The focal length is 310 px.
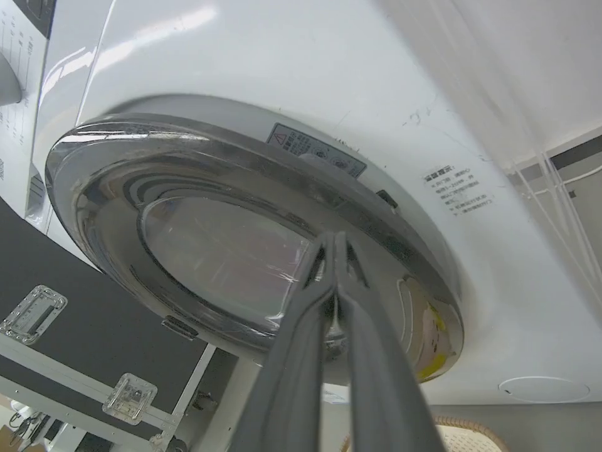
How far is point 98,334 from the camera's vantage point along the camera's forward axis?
1.065 meters

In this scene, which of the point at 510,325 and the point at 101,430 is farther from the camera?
the point at 101,430

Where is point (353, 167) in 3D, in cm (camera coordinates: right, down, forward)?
(3.9, -4.4, 22.6)

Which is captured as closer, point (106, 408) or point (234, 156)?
point (234, 156)

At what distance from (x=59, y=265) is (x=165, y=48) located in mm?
1140

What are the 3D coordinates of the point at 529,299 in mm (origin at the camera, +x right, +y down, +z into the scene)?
(213, 69, 267)

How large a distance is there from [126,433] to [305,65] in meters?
1.246

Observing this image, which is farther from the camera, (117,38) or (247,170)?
(117,38)

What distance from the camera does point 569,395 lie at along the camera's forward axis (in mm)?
386

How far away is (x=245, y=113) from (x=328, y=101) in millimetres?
65

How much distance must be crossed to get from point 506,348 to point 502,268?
15.6 centimetres

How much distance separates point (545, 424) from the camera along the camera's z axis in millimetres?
435

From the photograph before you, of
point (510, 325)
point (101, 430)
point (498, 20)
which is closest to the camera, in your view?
point (510, 325)

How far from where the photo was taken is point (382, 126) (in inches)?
7.66

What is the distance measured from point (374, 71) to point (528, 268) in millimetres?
205

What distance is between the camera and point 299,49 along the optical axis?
0.178m

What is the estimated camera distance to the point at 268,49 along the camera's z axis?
18.5 cm

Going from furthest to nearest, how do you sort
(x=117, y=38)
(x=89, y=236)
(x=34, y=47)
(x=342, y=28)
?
(x=89, y=236)
(x=34, y=47)
(x=117, y=38)
(x=342, y=28)

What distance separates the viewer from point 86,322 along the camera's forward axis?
41.69 inches

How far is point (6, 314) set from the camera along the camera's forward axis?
3.159ft

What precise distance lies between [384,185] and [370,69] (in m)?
0.085

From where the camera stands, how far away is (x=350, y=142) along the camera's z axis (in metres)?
0.212

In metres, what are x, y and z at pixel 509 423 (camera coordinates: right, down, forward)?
(0.341, 0.325, 0.468)
